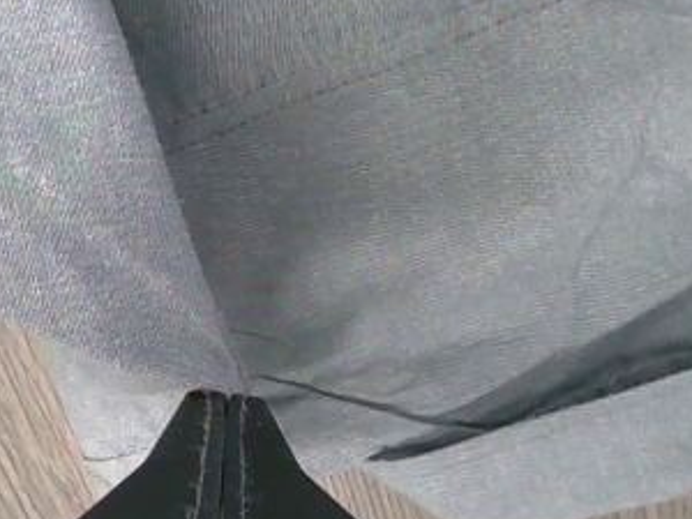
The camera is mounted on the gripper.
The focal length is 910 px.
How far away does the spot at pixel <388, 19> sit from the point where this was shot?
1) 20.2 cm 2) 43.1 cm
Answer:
1
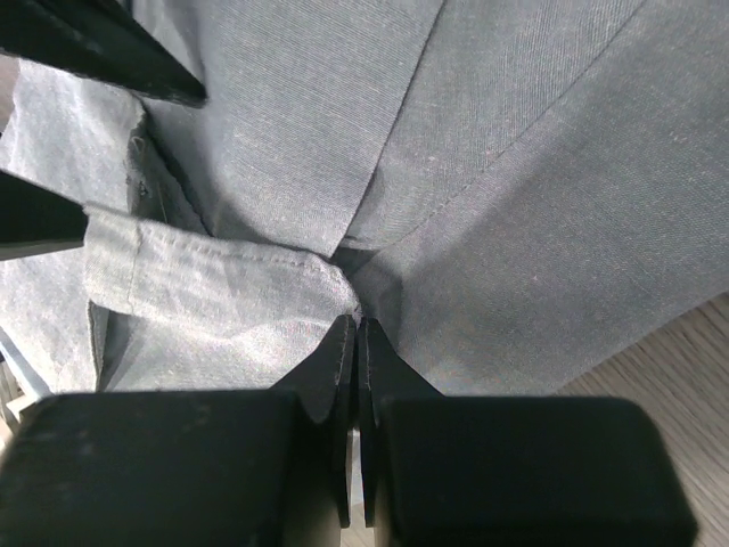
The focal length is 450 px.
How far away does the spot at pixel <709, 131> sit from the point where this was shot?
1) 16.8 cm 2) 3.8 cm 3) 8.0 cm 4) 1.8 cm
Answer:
3
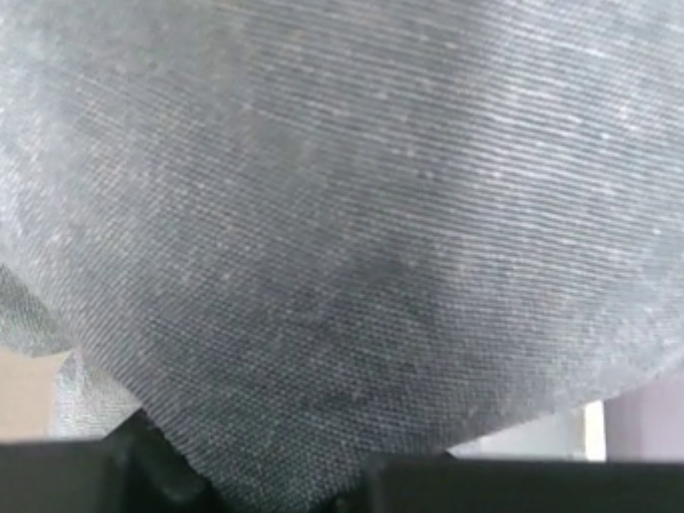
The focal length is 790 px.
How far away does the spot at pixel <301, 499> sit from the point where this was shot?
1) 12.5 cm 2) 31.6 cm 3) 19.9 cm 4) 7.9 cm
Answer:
4
